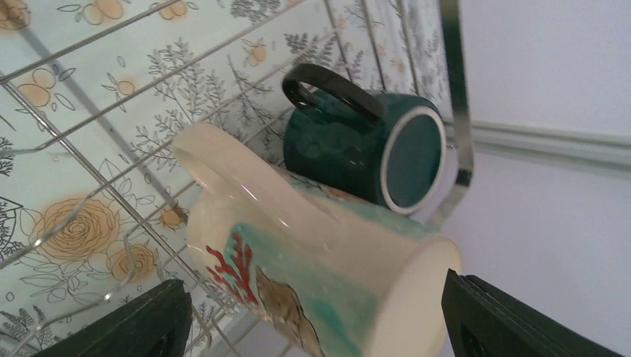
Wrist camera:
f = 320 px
In this image, the depth of the point at (71, 96) is roughly 0.172 metres.
The z-distance from the camera to the point at (198, 24) is 0.205 metres.
Measured in 3D, the distance from the point at (71, 96) to the point at (462, 50) is 0.233 metres.
The distance from the camera to the point at (79, 158) comes out to 0.181 metres.
Looking through the camera, the point at (344, 64) is about 0.295 metres away.
The point at (79, 158) and the point at (352, 108) sit about 0.159 metres from each other.
